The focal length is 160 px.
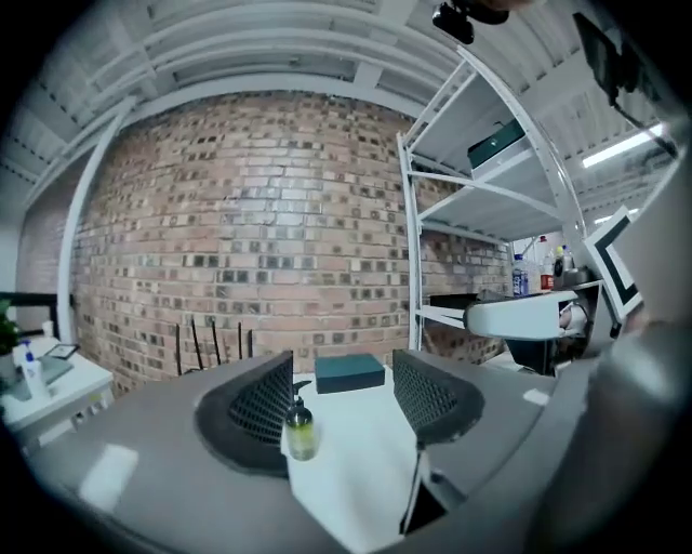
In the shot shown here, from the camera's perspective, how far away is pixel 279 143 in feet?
2.149

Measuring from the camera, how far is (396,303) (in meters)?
0.721

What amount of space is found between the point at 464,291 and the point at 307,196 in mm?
985

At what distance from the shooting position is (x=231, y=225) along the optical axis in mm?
585

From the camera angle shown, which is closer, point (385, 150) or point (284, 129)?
point (284, 129)

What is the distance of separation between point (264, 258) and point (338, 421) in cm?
60.8

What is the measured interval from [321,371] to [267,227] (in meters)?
0.586

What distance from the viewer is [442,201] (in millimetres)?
566

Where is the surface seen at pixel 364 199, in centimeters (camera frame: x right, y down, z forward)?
(9.3, -35.6, 73.1)

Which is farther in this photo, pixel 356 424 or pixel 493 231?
pixel 493 231

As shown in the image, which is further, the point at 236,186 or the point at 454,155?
the point at 454,155

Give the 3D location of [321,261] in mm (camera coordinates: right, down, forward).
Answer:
(-96, -55, 660)

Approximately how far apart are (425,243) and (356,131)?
2.471ft

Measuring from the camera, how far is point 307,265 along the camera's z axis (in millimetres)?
646

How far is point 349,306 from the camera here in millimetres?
671

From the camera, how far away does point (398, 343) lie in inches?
27.86

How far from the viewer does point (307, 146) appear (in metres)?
0.687

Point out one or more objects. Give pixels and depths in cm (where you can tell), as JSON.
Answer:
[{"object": "white table", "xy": [362, 460]}, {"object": "router", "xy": [216, 351], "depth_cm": 46.8}, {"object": "brick wall", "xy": [250, 215], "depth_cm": 60.6}, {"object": "flat teal box", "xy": [349, 372], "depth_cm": 50.5}]
